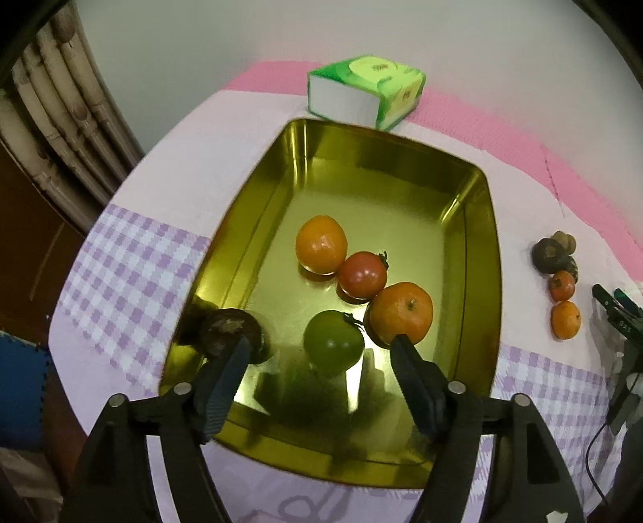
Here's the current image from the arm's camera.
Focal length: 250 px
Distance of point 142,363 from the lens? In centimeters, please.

14.9 cm or so.

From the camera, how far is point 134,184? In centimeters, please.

About 22.2 cm.

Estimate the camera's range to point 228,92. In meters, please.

Close to 0.300 m.

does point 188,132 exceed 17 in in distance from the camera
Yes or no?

no

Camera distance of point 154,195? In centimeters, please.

It's roughly 21.3 cm from the lens.

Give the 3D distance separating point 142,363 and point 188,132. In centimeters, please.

28.0 cm

